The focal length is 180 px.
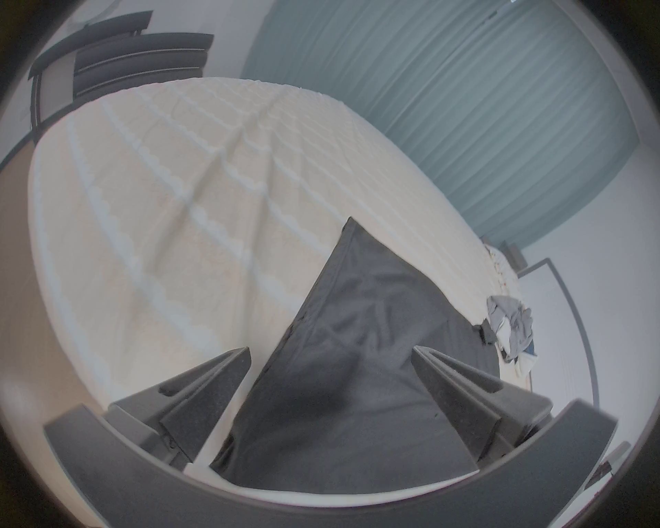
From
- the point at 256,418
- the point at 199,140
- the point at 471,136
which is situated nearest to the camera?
the point at 256,418

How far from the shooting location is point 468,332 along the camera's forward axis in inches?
12.50

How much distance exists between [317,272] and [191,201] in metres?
0.15

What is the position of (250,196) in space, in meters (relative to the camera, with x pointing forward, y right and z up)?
(0.189, -0.091, 0.079)

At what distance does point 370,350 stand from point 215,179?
257 millimetres

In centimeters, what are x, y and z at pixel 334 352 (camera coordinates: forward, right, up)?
(15.3, 0.5, -8.1)

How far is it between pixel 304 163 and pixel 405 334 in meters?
0.31

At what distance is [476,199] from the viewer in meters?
1.20

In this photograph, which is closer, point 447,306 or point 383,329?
point 383,329

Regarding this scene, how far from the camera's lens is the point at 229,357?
7.7 cm

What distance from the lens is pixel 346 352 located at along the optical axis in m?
0.16

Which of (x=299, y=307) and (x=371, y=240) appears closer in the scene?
(x=299, y=307)

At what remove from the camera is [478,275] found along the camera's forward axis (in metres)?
0.59

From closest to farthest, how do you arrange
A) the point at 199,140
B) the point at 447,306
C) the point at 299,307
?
1. the point at 299,307
2. the point at 199,140
3. the point at 447,306

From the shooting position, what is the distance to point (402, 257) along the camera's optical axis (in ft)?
1.00

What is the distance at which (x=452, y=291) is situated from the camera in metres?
0.37

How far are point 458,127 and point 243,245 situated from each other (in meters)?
1.66

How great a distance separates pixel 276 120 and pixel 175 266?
0.38 m

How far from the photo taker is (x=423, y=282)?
28.5cm

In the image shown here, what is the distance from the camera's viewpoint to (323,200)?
0.26 metres

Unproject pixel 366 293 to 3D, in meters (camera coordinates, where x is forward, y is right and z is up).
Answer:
(0.207, 0.044, -0.034)

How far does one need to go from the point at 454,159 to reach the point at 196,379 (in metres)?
1.73

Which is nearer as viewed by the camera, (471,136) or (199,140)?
(199,140)
